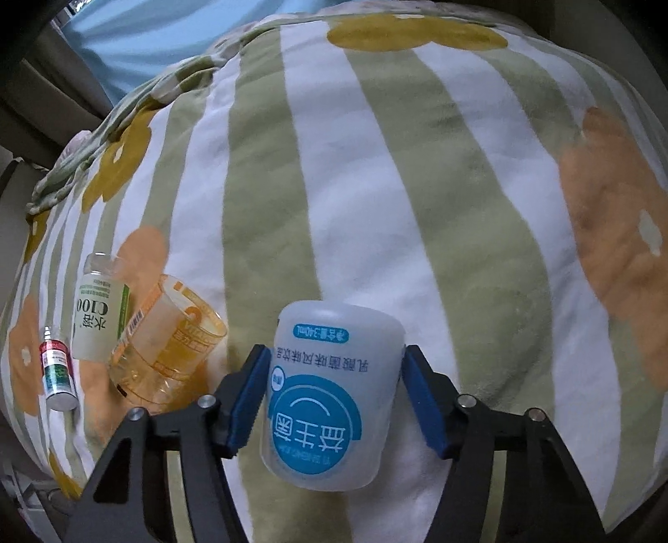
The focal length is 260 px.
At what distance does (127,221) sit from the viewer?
24.5cm

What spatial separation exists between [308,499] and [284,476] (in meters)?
0.06

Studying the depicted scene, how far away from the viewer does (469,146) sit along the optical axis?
0.498 ft

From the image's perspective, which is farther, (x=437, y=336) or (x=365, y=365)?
(x=437, y=336)

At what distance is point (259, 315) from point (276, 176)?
11.2 cm

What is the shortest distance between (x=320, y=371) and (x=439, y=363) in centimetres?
7.3

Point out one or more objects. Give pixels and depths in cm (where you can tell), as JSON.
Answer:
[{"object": "blanket", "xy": [459, 188], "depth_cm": 14.8}, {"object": "pale bottle", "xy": [98, 309]}, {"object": "clear orange cup", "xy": [167, 347]}, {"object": "small red-labelled bottle", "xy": [56, 372]}]

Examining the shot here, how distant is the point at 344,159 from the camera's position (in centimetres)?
17.9

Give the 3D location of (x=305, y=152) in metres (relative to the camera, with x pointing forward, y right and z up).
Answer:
(0.191, -0.023, 0.108)

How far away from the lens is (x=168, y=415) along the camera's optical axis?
0.216 feet

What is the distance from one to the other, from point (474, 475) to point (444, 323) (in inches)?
3.70

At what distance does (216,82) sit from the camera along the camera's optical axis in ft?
0.91

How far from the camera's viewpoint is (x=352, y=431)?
0.271 feet

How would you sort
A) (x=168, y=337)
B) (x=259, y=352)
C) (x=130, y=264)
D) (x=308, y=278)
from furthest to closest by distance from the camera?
(x=130, y=264) > (x=308, y=278) > (x=168, y=337) > (x=259, y=352)

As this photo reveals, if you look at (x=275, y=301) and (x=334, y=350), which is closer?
(x=334, y=350)

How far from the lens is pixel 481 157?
0.15 meters

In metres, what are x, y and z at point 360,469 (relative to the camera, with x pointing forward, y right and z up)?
(0.082, 0.011, -0.074)

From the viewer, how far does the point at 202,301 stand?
0.16m
